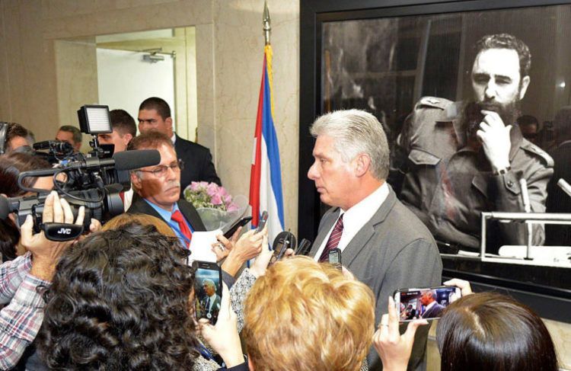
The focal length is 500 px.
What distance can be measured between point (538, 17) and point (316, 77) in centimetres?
129

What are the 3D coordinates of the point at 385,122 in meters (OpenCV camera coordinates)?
(0.59, -0.37, 2.98)

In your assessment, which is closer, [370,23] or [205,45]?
[370,23]

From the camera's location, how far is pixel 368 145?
189 centimetres

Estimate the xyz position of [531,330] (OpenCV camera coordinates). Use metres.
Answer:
(0.54, 0.32, 1.11)

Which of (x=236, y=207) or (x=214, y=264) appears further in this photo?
(x=236, y=207)

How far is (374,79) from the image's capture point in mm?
3002

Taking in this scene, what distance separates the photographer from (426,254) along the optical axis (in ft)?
5.51

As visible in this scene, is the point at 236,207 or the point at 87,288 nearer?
the point at 87,288

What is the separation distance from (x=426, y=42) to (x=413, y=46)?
0.26 feet

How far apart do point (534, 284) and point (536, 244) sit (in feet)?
0.71

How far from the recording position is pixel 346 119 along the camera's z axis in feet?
6.35

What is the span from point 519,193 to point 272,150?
1.53 meters

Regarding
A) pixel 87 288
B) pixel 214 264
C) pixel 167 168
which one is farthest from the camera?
pixel 167 168

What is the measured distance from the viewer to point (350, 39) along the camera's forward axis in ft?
10.0

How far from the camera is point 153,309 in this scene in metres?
1.01

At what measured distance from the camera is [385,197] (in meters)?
1.91

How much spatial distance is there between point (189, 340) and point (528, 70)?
2.22 metres

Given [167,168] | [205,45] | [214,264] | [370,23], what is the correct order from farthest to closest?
[205,45]
[370,23]
[167,168]
[214,264]

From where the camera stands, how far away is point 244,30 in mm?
3619

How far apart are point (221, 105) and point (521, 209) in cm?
221

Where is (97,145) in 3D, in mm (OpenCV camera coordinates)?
(-588, -126, 1573)

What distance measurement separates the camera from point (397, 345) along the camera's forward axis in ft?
4.14
